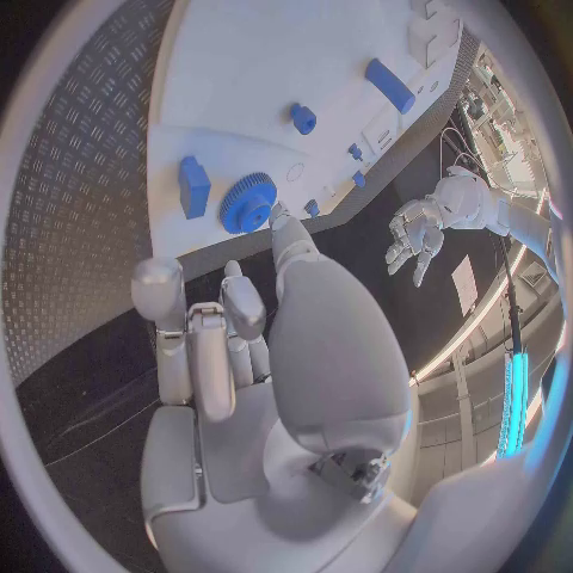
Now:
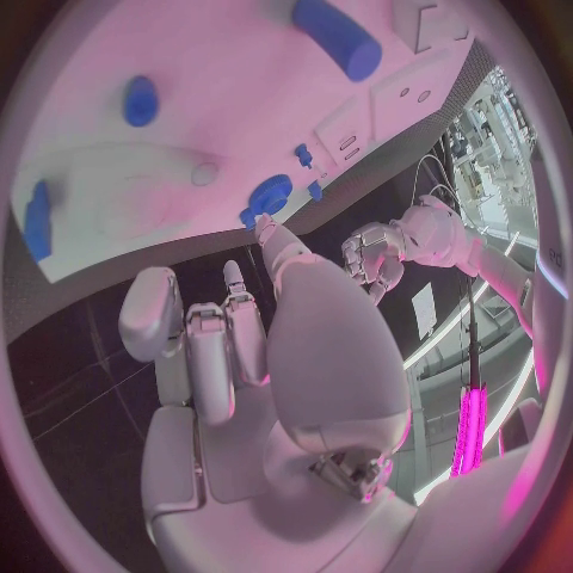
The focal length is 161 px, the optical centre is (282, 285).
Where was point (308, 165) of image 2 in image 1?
[359, 158]
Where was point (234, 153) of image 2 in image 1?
[315, 155]
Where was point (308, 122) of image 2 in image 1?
[359, 127]
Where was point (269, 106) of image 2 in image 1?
[340, 121]
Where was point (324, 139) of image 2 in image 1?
[368, 137]
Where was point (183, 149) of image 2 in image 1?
[288, 152]
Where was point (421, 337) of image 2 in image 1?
[464, 313]
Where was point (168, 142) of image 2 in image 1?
[283, 146]
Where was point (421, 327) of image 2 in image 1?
[464, 303]
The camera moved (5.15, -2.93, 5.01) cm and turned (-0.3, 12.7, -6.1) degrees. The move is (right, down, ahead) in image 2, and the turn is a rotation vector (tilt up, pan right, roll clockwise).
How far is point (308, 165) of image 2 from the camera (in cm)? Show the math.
Match in image 1: (359, 158)
Lens distortion: too large to triangulate
Estimated depth ~ 15.0 cm
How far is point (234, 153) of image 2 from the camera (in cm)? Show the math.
Match in image 1: (315, 155)
Lens distortion: too large to triangulate
Estimated depth ~ 10.8 cm
